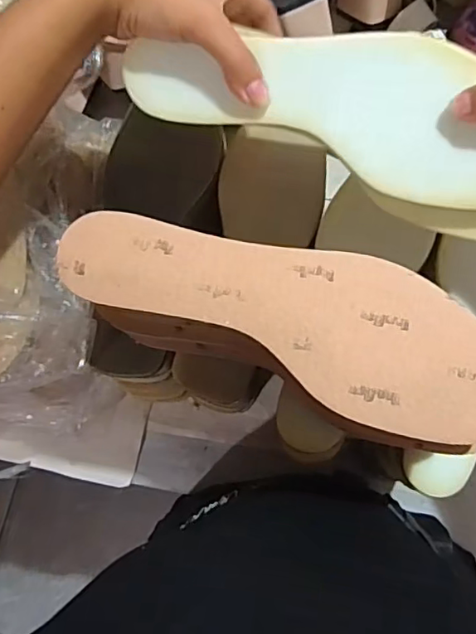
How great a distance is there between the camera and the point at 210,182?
17.85 inches

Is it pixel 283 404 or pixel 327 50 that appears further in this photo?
pixel 283 404

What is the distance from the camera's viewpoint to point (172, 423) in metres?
0.578

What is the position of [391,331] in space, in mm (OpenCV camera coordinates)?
(81, 8, 293)

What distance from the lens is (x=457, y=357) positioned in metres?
0.289

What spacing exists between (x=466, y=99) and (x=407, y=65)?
0.123 feet

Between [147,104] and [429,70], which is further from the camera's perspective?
[147,104]

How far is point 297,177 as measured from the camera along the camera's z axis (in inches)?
18.45

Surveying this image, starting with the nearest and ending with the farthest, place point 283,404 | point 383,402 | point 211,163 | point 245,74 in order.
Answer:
point 383,402
point 245,74
point 283,404
point 211,163

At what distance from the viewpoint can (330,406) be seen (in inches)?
11.34

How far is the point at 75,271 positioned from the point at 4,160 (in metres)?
0.068

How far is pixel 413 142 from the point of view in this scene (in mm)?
313

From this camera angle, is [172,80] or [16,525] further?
[16,525]

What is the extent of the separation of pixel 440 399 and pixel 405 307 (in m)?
0.051

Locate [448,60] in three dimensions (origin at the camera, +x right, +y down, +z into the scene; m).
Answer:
(0.113, -0.137, 0.297)

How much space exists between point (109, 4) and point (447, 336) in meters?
0.247

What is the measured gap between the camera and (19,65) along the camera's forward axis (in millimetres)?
291

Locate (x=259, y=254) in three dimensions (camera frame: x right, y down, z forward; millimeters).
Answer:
(13, -34, 307)

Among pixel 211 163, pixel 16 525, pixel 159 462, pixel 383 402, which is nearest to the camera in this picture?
pixel 383 402

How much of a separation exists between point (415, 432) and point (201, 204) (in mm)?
255

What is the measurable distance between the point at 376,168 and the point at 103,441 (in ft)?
1.225

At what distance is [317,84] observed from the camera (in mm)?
318

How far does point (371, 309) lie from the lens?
0.972 ft
